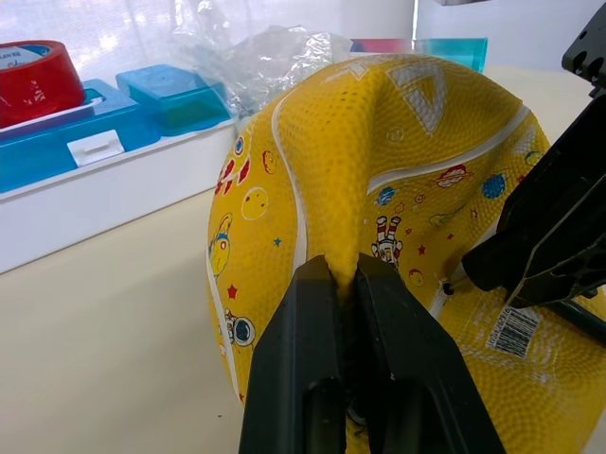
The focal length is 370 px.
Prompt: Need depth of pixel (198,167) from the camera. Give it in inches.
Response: 14.3 in

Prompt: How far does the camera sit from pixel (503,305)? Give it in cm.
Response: 15.0 cm

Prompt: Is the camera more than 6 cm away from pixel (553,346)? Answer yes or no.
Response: yes

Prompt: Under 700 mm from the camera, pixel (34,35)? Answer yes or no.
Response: yes

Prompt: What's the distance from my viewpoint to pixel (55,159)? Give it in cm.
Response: 28.8 cm

